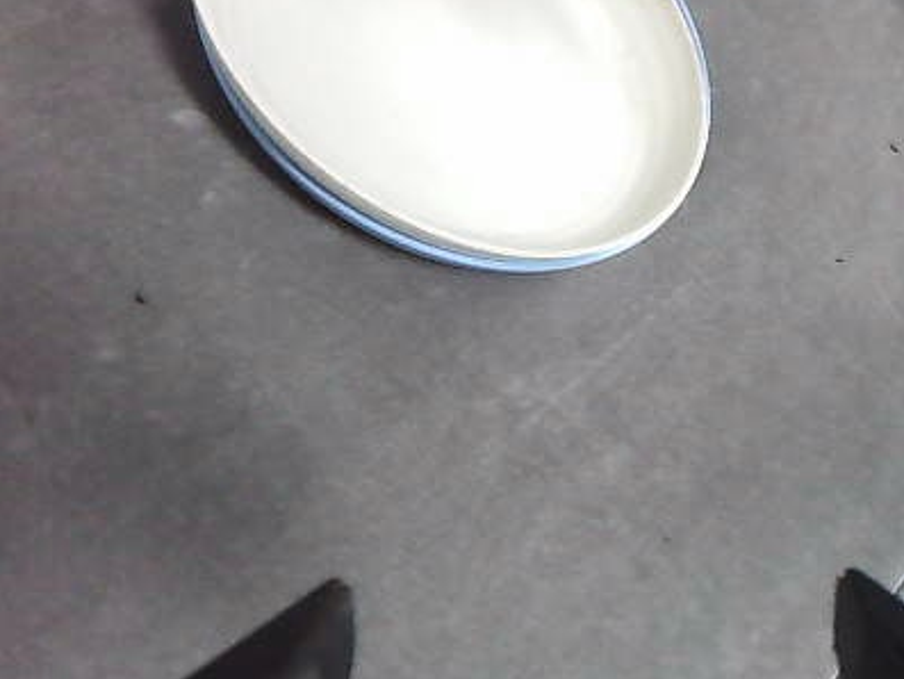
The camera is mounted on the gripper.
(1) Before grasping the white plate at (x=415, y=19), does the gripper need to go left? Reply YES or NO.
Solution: YES.
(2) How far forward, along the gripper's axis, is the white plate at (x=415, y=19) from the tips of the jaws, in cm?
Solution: Around 31.5 cm forward.
